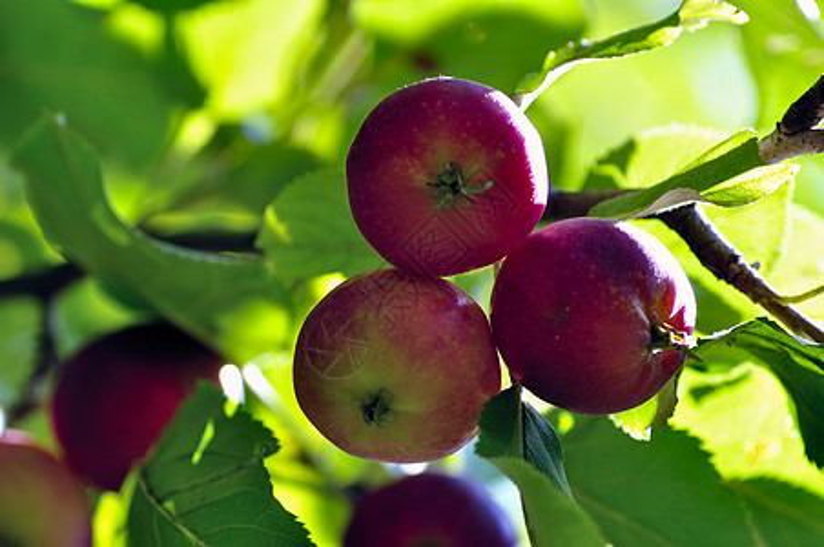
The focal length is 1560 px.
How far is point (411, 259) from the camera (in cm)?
36.4
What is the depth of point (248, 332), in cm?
52.5
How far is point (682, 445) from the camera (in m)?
0.447
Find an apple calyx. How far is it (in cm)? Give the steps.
Position in the image: (456, 186)
Endpoints: (427, 185), (491, 186)
Span in pixels = sqrt((491 - 427)^2 + (186 - 185)^2) = 64 px
Physical span ≈ 1.4 cm
Depth = focal length * physical span / span in pixels = 1560 * 1.4 / 64 = 34.1 cm
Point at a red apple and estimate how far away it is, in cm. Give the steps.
Position in the image: (593, 314)
Endpoints: (493, 292), (690, 336)
Span in pixels = sqrt((690 - 493)^2 + (336 - 292)^2) = 202 px
Physical span ≈ 4.6 cm
Depth = focal length * physical span / span in pixels = 1560 * 4.6 / 202 = 35.5 cm
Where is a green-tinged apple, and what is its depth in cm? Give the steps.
Position in the image: (396, 367)
Endpoints: (294, 361), (500, 371)
Span in pixels = sqrt((500 - 294)^2 + (371 - 361)^2) = 206 px
Physical span ≈ 4.8 cm
Depth = focal length * physical span / span in pixels = 1560 * 4.8 / 206 = 36.3 cm
